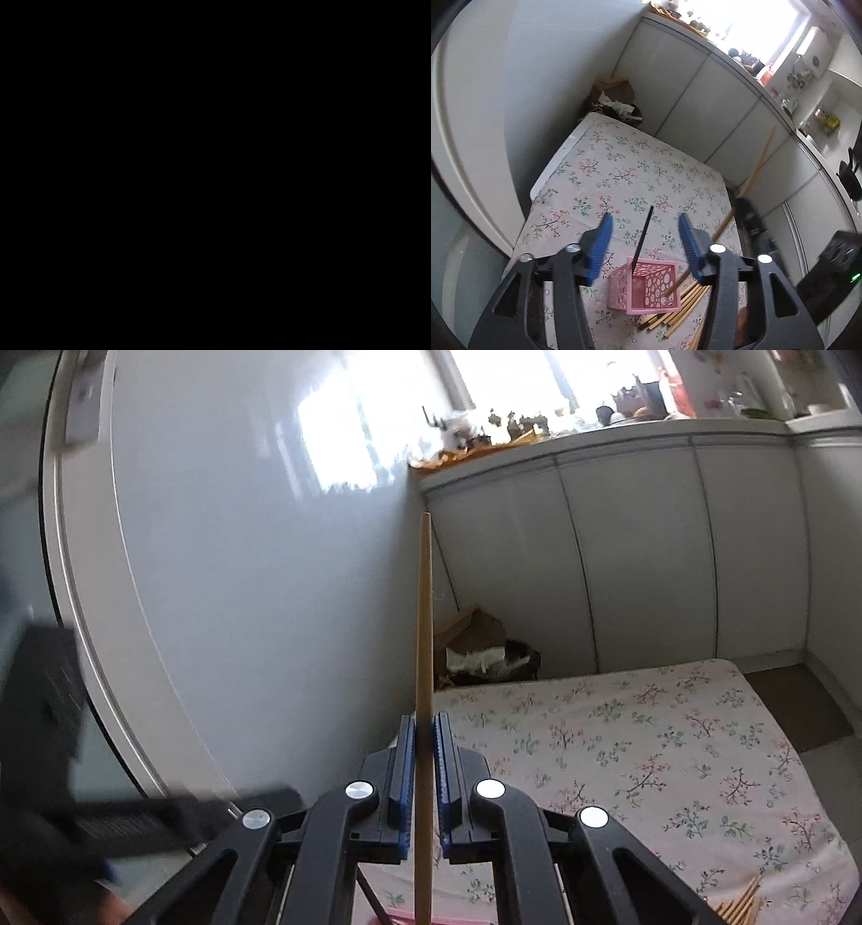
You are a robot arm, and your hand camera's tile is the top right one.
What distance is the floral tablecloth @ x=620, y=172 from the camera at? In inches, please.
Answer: 16.3 inches
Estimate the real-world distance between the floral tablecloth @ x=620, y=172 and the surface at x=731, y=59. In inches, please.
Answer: 32.2 inches
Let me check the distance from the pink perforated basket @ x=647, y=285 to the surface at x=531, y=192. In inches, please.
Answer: 11.4 inches
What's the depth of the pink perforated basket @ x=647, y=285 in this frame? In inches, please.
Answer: 10.0 inches
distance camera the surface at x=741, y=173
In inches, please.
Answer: 44.5 inches
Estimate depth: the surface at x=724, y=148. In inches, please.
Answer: 39.9 inches
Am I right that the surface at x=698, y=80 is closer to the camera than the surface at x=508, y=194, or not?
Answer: no
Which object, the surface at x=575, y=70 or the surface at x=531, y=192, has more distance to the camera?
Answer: the surface at x=575, y=70
